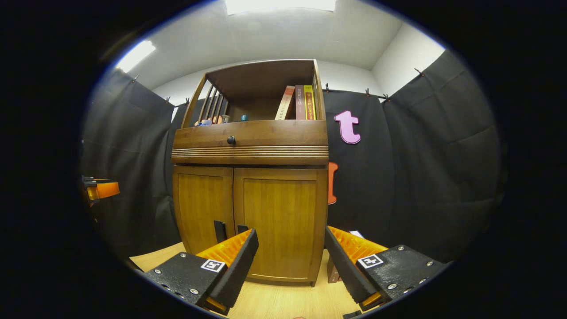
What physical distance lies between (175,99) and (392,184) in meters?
3.158

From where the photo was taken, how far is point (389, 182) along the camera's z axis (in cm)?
82.6

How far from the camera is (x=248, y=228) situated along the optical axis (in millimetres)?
370

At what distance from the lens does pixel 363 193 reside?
0.854 m

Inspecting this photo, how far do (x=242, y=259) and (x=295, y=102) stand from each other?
0.708 metres

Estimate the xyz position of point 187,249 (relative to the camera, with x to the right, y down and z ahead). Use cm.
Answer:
(-42.5, 42.7, 39.0)

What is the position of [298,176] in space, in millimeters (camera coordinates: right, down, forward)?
(38, 44, 403)

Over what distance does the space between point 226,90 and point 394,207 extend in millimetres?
1525

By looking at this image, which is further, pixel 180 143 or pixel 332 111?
pixel 332 111

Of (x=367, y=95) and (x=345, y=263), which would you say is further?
(x=367, y=95)

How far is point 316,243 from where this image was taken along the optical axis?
369mm

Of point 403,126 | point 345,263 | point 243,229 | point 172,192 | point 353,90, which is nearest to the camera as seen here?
point 345,263

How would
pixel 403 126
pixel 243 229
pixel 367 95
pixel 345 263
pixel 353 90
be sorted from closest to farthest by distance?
pixel 345 263
pixel 243 229
pixel 403 126
pixel 367 95
pixel 353 90

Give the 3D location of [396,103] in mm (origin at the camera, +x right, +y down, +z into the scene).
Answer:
(941, -562, 817)

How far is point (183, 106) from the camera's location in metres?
1.076

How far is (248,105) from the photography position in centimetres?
88.7

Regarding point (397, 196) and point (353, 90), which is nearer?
point (397, 196)

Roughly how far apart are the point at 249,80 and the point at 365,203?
1.184m

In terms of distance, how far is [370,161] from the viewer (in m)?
0.882

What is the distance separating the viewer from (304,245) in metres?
0.373

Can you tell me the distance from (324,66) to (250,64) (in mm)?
1837

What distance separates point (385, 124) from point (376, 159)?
37.2 centimetres

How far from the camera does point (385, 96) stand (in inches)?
38.03
